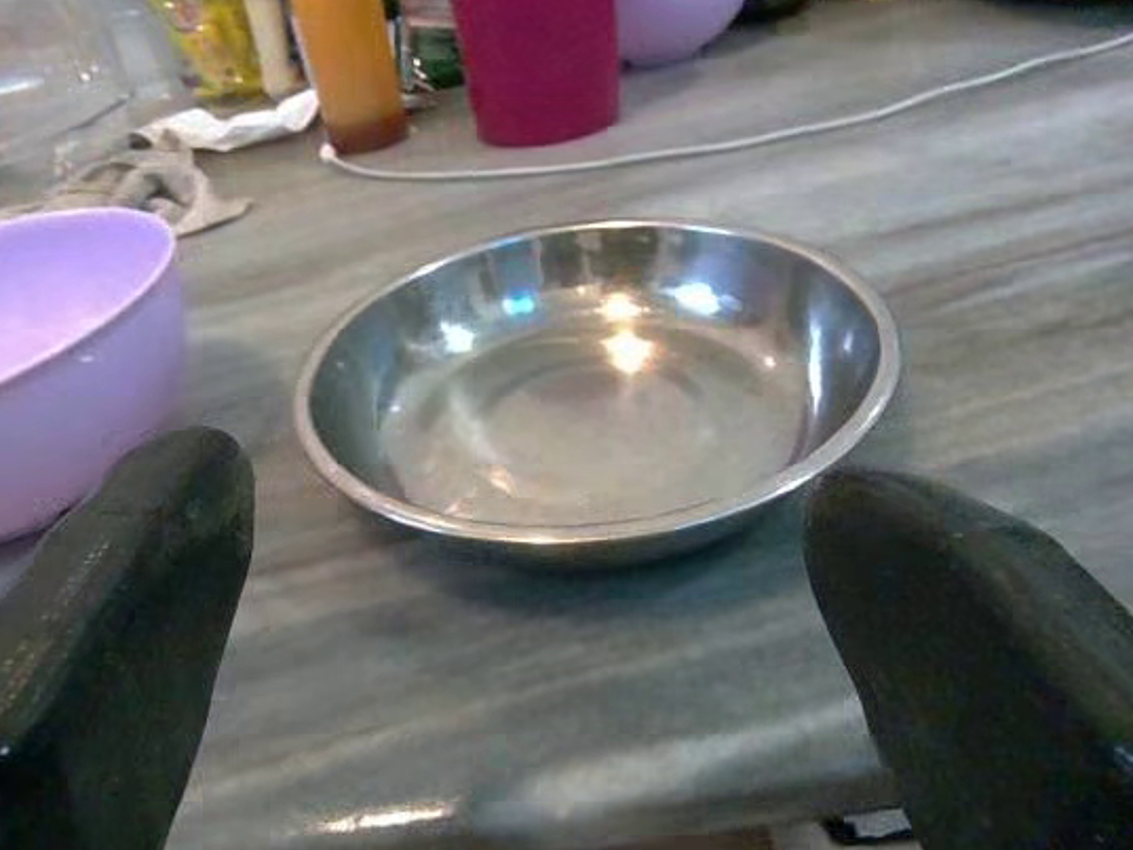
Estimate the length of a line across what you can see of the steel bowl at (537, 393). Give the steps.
True size: about 14.6 cm
Endpoints: (296, 393), (891, 393)
Size in the image = 891 - 296 = 595 px
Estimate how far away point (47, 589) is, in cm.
6.5
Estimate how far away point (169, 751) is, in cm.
7.6
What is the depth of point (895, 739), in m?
0.083
